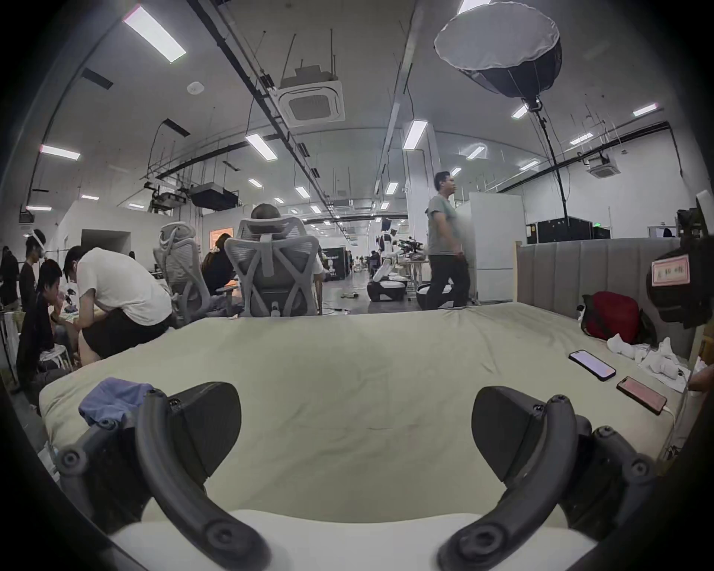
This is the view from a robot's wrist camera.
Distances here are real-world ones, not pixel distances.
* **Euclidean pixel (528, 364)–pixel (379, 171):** 7.40 m
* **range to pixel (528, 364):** 0.41 m
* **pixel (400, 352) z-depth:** 0.61 m
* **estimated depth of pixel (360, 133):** 5.22 m
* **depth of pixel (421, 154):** 5.33 m
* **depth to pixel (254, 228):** 0.95 m
